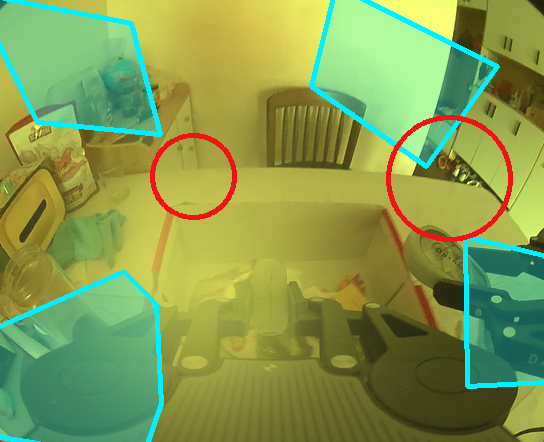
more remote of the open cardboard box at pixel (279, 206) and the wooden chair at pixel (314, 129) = The wooden chair
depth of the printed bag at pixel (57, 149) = 34.7cm
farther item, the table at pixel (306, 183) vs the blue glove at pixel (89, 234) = The table
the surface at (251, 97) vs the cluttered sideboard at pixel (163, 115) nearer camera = The cluttered sideboard at pixel (163, 115)
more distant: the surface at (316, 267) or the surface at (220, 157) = The surface at (220, 157)
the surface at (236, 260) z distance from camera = 36.8cm
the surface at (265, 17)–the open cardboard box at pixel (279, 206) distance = 93.3cm
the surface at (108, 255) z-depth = 34.5cm
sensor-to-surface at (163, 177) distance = 52.2cm
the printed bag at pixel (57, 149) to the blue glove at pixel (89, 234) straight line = 19.7cm
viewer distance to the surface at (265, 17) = 76.4cm
